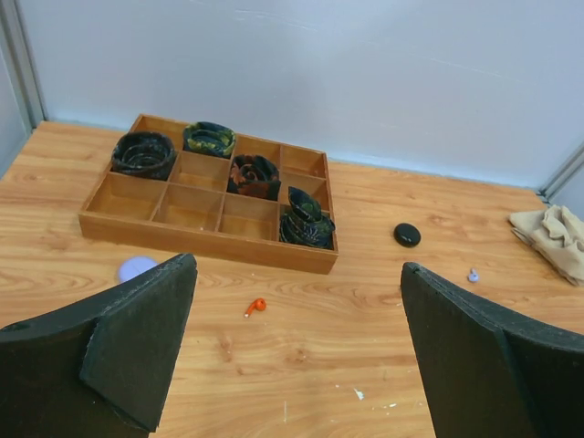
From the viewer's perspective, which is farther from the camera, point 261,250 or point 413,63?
point 413,63

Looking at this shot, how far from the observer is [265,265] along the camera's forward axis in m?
0.521

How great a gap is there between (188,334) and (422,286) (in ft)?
1.184

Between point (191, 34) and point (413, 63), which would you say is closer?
point (191, 34)

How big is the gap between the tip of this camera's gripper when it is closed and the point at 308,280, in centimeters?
38.0

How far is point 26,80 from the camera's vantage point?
58.5cm

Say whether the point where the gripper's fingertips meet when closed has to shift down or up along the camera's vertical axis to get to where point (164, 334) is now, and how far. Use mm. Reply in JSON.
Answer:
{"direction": "down", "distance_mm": 19}

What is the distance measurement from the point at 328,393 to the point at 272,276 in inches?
6.77

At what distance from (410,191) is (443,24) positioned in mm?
316

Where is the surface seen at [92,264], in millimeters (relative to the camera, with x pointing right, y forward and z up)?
(-262, 452, -54)

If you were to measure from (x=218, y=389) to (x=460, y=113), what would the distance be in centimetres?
70.9

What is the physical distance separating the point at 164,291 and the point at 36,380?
5.6 cm

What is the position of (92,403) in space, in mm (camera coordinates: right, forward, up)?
(-46, 78, -40)

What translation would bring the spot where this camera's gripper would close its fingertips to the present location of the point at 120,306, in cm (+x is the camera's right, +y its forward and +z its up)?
(-4.5, -5.8, -0.3)

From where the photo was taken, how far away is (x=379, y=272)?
0.571 metres

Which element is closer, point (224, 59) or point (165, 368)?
point (165, 368)

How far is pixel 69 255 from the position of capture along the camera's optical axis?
453 millimetres

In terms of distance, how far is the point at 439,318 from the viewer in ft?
0.353

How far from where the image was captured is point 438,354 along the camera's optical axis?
0.108 m

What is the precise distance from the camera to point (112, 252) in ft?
1.546

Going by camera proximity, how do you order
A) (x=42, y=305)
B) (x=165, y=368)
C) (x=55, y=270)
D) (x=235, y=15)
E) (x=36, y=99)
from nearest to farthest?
(x=165, y=368) < (x=42, y=305) < (x=55, y=270) < (x=235, y=15) < (x=36, y=99)

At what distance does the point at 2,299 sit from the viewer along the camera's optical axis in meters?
0.393

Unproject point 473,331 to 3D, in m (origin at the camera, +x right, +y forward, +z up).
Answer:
(0.043, 0.087, -0.027)

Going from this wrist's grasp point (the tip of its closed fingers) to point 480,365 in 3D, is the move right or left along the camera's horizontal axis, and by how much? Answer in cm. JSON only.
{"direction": "right", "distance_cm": 4.4}

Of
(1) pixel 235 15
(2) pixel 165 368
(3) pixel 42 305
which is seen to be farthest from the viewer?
(1) pixel 235 15

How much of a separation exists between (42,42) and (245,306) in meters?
0.531

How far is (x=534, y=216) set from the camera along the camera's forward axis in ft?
2.540
